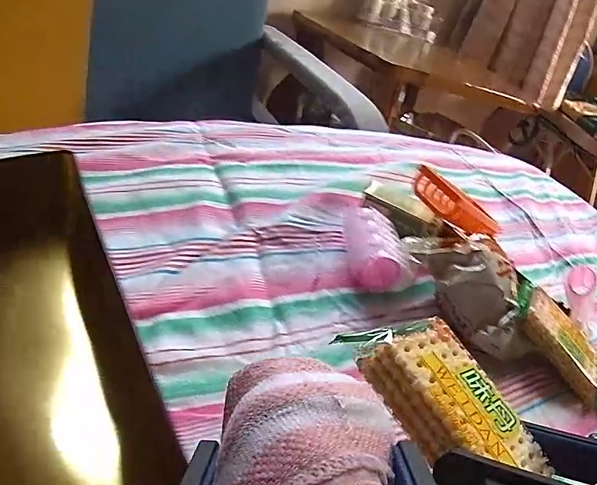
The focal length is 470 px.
the rolled pink knitted sock near x=297, y=474 to the striped tablecloth near x=232, y=209 straight line (centimetres): 30
camera depth of the rolled pink knitted sock near x=297, y=474 (centimetres): 9
point x=254, y=161 z distance from camera (centimetres): 45
point x=566, y=251 compared to the striped tablecloth near x=232, y=209, nearer: striped tablecloth near x=232, y=209
